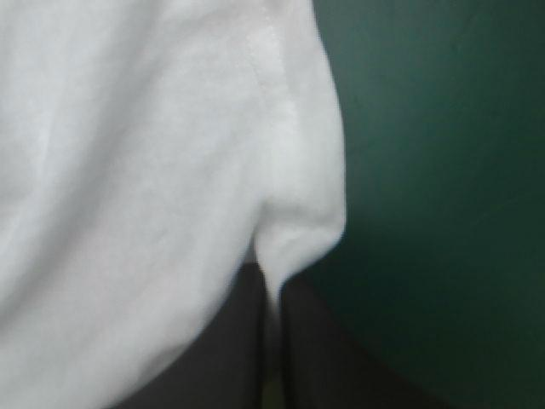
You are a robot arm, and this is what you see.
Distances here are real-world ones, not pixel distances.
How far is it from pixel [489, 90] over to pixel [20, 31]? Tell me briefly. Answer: As the crow flies, pixel [489, 90] to pixel [20, 31] is 11.4 cm.
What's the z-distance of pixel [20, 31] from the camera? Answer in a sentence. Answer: Relative to the camera, pixel [20, 31] sits at a depth of 9.8 cm.
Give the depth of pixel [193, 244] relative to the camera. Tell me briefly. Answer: The depth of pixel [193, 244] is 11.1 cm.
